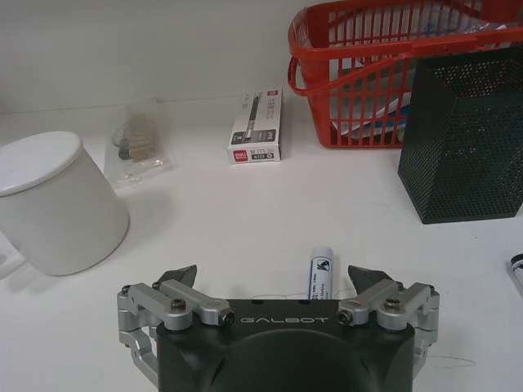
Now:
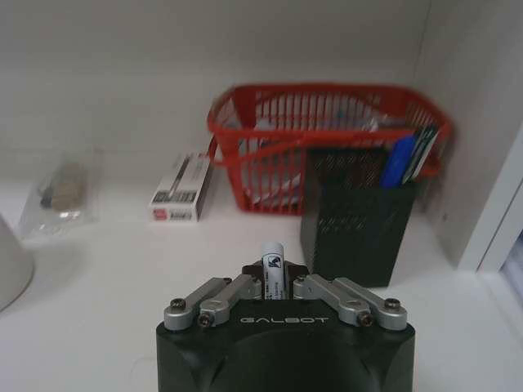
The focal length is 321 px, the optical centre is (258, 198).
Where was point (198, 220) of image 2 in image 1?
[281, 159]
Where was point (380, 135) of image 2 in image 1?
[510, 33]
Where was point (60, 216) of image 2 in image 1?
[142, 165]
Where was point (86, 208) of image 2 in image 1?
[164, 156]
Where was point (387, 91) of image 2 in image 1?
out of view
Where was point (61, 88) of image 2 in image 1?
[119, 36]
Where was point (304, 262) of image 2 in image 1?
[409, 196]
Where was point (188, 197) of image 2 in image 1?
[268, 135]
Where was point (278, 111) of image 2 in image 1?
[354, 33]
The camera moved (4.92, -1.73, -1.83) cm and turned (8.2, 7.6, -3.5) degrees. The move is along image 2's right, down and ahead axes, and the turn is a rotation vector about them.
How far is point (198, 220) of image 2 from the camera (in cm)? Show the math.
Same point in image 1: (281, 159)
Lens distortion: small
Corrected for the turn = (281, 159) rotated by (-8.2, -7.6, 3.5) degrees = (239, 205)
Disparity in x = 239 − 198 = 41 px
Pixels from centre = 239 − 258 = -19 px
Depth = (focal length × move right − pixels from centre × move ahead) / disparity = (321 × 4.92 − (-19) × (-1.83)) / 41 = (1579.32 − 34.77) / 41 = 1544.55 / 41 = 37.7 cm
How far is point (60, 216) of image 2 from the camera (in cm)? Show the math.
Same point in image 1: (142, 165)
Lens distortion: small
Corrected for the turn = (142, 165) rotated by (-8.2, -7.6, 3.5) degrees = (93, 202)
Disparity in x = 93 − 60 = 33 px
Pixels from centre = 93 − 258 = -165 px
Depth = (focal length × move right − pixels from centre × move ahead) / disparity = (321 × 4.92 − (-165) × (-1.83)) / 33 = (1579.32 − 301.95) / 33 = 1277.37 / 33 = 38.7 cm
